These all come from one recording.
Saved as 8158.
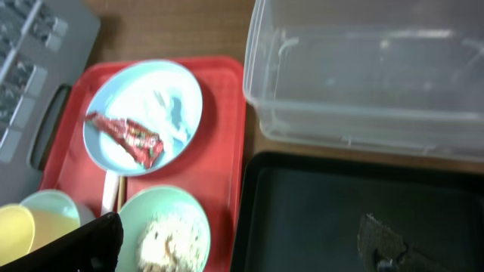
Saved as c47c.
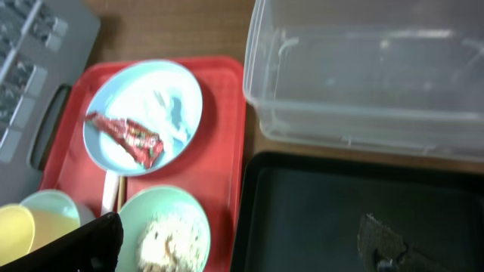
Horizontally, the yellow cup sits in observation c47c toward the left.
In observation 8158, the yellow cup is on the left.
